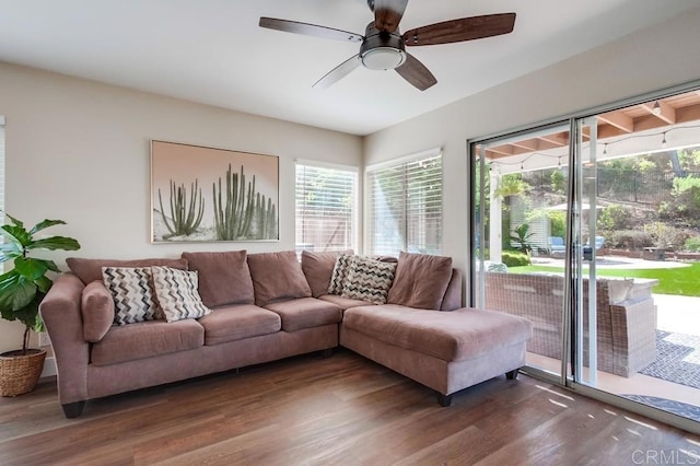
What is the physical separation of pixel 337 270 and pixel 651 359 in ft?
8.92

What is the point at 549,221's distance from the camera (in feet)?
9.21

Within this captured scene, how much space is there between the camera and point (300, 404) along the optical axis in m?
2.38

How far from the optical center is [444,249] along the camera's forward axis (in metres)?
3.57

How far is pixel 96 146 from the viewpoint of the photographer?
3041 mm

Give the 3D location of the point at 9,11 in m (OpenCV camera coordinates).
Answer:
(-2.01, -1.31, 2.06)

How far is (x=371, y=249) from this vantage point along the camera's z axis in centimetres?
461

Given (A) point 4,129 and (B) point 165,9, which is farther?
(A) point 4,129

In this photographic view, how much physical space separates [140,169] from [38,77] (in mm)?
967

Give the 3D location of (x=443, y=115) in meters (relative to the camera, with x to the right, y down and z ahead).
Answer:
(0.96, -1.21, 3.61)

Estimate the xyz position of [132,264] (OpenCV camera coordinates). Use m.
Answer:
(-1.85, 0.26, 2.97)

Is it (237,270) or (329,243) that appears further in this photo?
(329,243)

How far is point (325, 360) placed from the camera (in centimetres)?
323

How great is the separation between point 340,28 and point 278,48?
0.50m

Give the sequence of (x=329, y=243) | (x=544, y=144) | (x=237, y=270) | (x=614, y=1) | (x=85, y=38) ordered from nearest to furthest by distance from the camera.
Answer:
(x=614, y=1)
(x=85, y=38)
(x=544, y=144)
(x=237, y=270)
(x=329, y=243)

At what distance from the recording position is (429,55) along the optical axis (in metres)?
2.56

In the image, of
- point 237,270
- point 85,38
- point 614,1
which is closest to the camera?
point 614,1

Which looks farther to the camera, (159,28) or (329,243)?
(329,243)

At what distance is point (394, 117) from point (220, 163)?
6.44 ft

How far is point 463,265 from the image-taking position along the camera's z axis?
339 centimetres

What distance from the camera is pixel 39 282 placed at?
2469 millimetres

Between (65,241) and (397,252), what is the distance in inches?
125

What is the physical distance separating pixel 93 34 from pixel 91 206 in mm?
1398
